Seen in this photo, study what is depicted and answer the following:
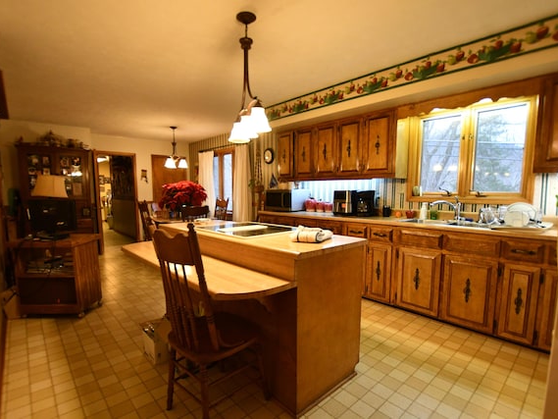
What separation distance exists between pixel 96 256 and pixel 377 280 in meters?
3.10

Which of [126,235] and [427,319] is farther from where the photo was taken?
[126,235]

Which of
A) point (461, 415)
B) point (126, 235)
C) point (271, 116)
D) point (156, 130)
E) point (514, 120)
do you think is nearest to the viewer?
point (461, 415)

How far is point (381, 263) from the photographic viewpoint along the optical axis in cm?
301

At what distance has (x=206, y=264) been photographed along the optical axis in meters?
1.83

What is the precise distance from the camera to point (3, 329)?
96.4 inches

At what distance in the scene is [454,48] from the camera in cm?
239

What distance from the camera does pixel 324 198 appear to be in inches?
167

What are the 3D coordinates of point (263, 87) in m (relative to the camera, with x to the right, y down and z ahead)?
(-0.19, -1.47, 3.35)

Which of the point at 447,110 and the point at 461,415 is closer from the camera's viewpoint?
the point at 461,415

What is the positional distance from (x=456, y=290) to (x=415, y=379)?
3.28 ft

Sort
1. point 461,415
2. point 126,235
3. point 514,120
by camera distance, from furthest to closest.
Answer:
1. point 126,235
2. point 514,120
3. point 461,415

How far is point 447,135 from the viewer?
3.08 m

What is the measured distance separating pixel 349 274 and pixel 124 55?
264cm

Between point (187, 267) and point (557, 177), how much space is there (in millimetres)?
3093

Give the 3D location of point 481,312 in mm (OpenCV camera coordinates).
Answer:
(1749, 888, 2390)

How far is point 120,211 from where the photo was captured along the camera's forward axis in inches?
301

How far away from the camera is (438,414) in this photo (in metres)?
1.61

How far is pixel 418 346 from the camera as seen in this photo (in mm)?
2280

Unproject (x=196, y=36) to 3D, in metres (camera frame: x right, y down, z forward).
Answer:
(-0.65, -1.35, 2.17)

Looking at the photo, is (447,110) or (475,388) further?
(447,110)

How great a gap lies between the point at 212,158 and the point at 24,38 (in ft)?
13.7

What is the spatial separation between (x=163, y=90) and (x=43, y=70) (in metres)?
1.10
